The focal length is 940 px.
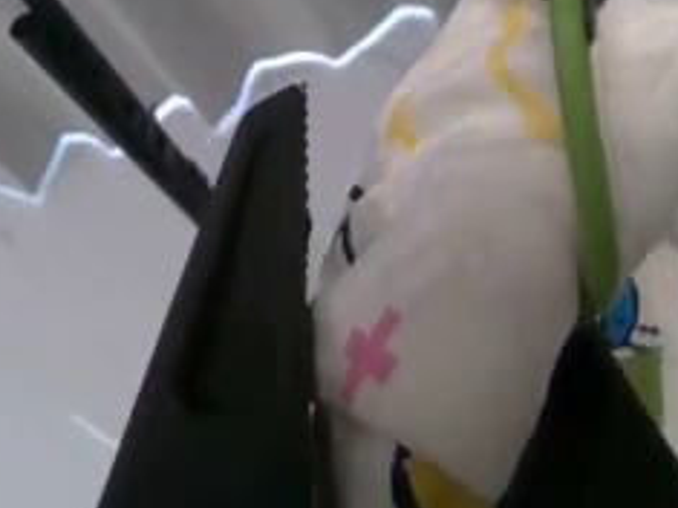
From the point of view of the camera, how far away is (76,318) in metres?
1.450

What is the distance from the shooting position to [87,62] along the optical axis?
67.6cm

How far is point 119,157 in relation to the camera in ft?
5.167

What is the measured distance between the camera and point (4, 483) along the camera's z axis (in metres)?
1.353

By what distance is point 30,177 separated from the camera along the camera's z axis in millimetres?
1599

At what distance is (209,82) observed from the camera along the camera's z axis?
1.525 meters

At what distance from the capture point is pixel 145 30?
1.412m

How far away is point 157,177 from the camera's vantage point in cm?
78.3

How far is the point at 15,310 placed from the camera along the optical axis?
149.7 cm
